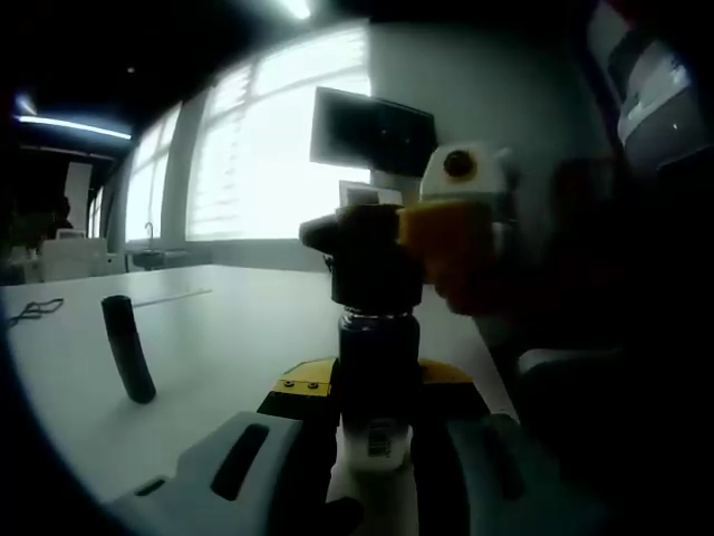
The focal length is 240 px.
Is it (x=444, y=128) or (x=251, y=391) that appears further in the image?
(x=444, y=128)

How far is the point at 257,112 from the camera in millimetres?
1262

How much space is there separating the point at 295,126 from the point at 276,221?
23.24 inches

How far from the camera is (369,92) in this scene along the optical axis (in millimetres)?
1075

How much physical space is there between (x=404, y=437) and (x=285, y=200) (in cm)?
132.5

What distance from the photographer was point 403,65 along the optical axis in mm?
1005

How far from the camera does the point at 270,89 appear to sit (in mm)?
1228

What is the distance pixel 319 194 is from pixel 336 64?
92.4 centimetres

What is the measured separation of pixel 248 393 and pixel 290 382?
0.486 feet

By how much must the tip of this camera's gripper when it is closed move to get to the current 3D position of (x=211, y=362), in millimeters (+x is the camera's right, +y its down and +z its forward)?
(-187, 72, 104)

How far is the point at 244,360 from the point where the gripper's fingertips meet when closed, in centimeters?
20.3

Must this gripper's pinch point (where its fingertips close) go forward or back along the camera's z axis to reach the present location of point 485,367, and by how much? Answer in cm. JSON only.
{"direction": "forward", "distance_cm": 8.4}

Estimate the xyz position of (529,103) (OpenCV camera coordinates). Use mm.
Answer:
(903, -876, 818)

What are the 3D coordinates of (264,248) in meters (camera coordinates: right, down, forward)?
(-0.583, -0.090, 1.303)

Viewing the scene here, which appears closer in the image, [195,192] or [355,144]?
[355,144]

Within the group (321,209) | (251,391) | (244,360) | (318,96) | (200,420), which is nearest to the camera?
(200,420)

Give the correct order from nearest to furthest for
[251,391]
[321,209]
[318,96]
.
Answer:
[251,391] → [318,96] → [321,209]

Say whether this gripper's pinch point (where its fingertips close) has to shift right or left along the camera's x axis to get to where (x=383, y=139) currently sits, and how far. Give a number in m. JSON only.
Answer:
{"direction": "right", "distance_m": 0.089}

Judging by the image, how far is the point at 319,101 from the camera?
822 mm

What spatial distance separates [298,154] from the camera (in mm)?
1207

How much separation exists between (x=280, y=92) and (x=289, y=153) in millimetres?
529

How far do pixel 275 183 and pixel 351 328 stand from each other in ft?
4.51

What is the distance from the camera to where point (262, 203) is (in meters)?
1.29

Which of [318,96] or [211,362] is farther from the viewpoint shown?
[318,96]

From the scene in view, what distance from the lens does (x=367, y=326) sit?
0.264ft

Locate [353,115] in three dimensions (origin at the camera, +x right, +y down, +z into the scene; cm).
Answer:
(-4.8, -64.8, 88.8)

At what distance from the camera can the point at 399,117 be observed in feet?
3.16
